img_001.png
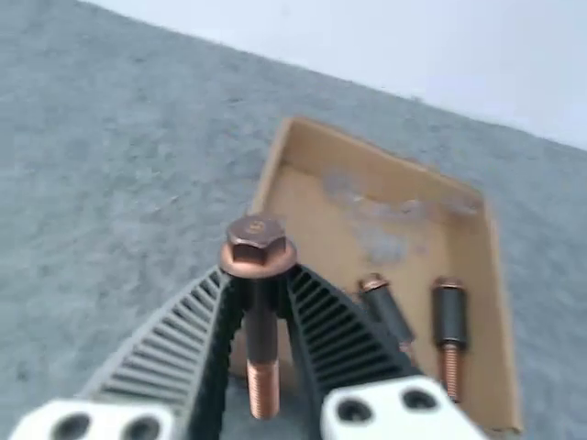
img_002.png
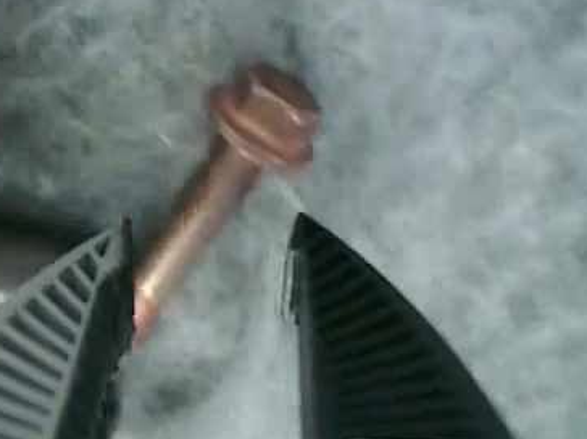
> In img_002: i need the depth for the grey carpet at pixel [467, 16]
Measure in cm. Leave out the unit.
12.5
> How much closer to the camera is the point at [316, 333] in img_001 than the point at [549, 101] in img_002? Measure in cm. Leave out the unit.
3.8
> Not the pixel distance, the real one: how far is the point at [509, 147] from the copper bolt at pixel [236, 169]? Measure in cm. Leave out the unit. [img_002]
4.8
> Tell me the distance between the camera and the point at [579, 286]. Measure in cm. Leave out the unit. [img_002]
15.1
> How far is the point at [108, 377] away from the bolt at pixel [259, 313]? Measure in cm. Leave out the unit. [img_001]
4.4
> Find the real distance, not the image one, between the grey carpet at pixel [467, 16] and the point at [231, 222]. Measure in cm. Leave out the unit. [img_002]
5.6
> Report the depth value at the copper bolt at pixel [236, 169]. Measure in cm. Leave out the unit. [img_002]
13.2
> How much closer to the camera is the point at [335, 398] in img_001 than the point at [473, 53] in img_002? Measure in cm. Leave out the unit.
5.5
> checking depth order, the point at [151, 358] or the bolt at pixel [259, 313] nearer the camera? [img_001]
point at [151, 358]
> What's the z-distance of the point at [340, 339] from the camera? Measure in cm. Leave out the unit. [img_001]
9.1
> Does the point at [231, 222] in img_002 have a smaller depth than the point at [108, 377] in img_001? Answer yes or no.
No
